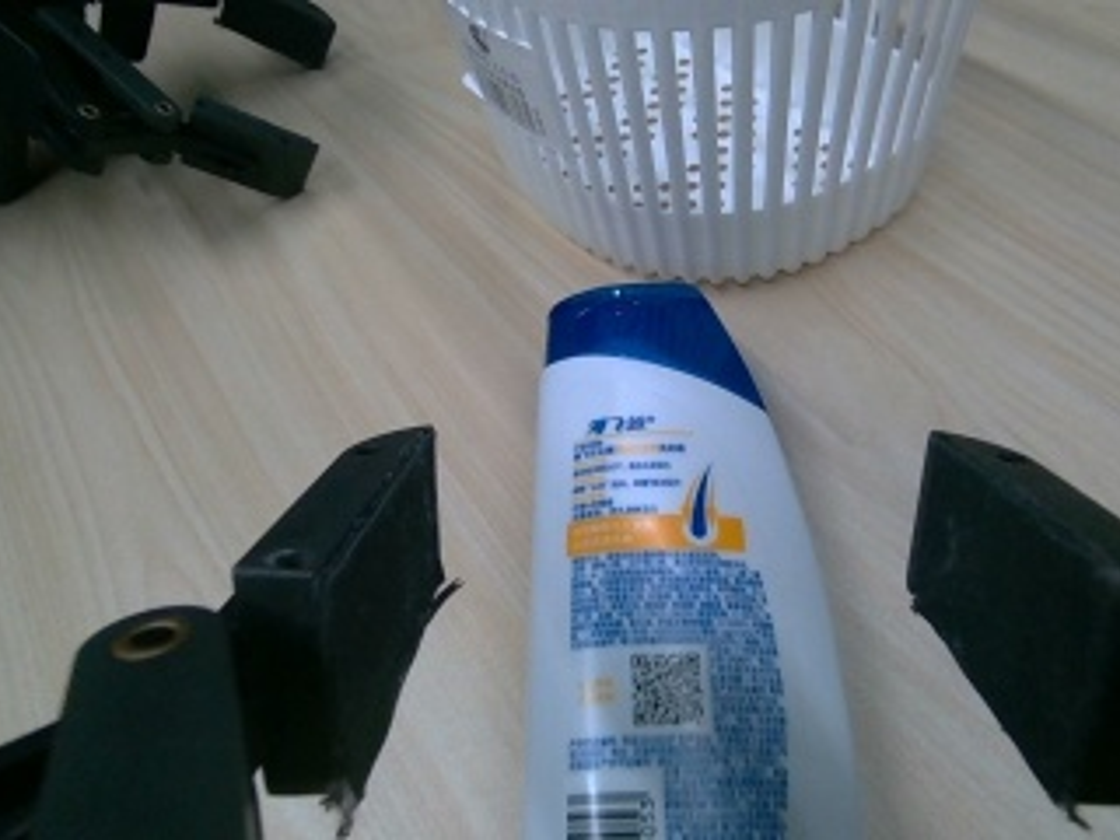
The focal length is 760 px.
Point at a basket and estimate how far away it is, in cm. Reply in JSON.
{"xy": [719, 120], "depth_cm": 18.2}
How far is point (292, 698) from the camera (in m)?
0.068
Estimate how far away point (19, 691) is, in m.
0.190
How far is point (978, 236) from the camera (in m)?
0.222
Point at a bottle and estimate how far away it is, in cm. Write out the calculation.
Position in the image: (684, 579)
Edge pixels: (533, 561), (817, 561)
Size in the image = 817 - 533 = 284 px
Real size ≈ 5.7 cm
Depth = focal length · real size / size in the image = 760 · 5.7 / 284 = 15.3 cm
